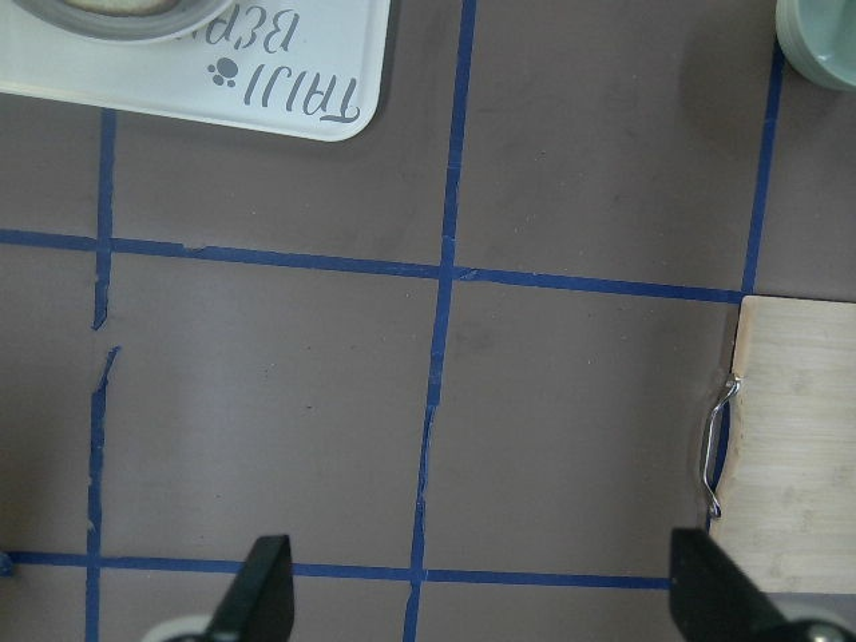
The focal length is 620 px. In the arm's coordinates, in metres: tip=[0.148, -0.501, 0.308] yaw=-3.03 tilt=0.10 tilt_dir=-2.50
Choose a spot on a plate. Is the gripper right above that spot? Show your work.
Plate: pixel (102, 27)
Spot straight below the gripper: (411, 374)
Offset right in the picture ≈ -0.202 m
Offset up in the picture ≈ 0.244 m
Picture right, in the arm's axes = (cos(yaw), sin(yaw)) = (cos(-3.03), sin(-3.03)) = (-0.994, -0.111)
Picture up, in the arm's axes = (-sin(yaw), cos(yaw)) = (0.111, -0.994)
Move = offset right × picture right + offset up × picture up = -0.202 × (-0.994, -0.111) + 0.244 × (0.111, -0.994) = (0.228, -0.220) m
Target = tip + move = (0.148, -0.501) + (0.228, -0.220) = (0.376, -0.721) m
Length of the move = √(0.228² + (-0.220)²) = 0.317 m
Lined up (within 0.02 m)? 0.317 ≥ 0.02, so no
